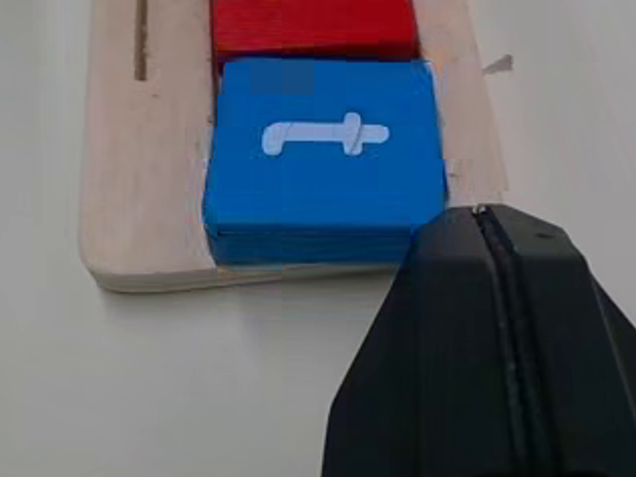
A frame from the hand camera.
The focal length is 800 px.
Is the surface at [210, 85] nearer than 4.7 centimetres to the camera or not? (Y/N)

N

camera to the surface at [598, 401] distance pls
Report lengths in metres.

About 0.062 metres from the camera.

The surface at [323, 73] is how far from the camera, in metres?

It's 0.110 metres away.

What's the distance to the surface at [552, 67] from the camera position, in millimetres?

It's roughly 120 millimetres from the lens.

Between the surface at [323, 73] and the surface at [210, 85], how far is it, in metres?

~0.017 metres

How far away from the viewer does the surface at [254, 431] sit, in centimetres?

Somewhere near 9.9 centimetres.

